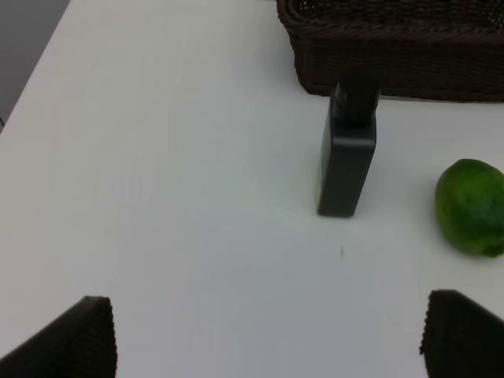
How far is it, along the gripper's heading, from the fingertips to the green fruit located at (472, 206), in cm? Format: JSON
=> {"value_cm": 24.4}
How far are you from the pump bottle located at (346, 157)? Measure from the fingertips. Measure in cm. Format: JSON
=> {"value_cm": 24.9}
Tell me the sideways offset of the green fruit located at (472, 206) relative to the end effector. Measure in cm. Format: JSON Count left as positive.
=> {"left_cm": -16.9}
